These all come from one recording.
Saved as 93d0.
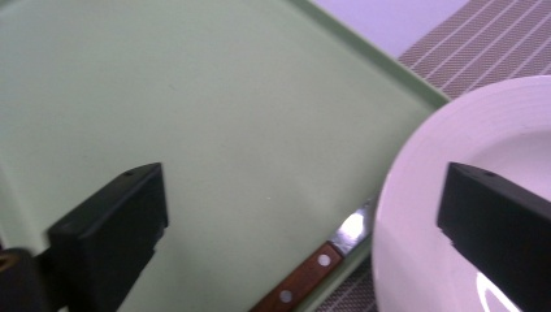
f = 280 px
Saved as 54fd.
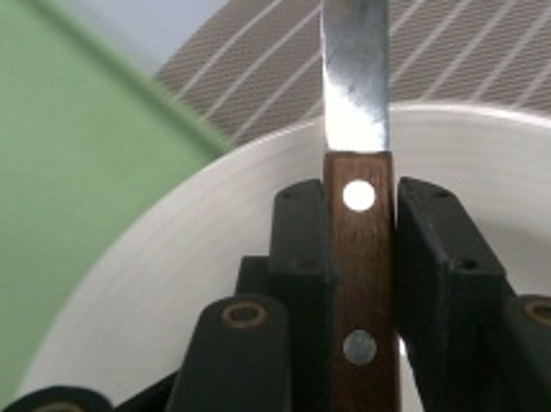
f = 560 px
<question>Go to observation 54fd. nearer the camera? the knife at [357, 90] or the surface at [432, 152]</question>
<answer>It's the knife at [357, 90].</answer>
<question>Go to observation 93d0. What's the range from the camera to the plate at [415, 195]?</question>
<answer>Roughly 14.6 cm from the viewpoint.</answer>
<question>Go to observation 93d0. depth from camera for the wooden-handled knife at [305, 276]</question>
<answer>Somewhere near 15.5 cm.</answer>
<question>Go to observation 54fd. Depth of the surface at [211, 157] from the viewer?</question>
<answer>Looks like 18.7 cm.</answer>
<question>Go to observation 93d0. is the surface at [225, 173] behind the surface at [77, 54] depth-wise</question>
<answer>no</answer>
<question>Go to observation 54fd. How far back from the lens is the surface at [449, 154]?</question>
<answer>About 14.9 cm.</answer>
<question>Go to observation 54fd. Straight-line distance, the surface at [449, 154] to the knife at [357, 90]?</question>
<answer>approx 6.2 cm</answer>
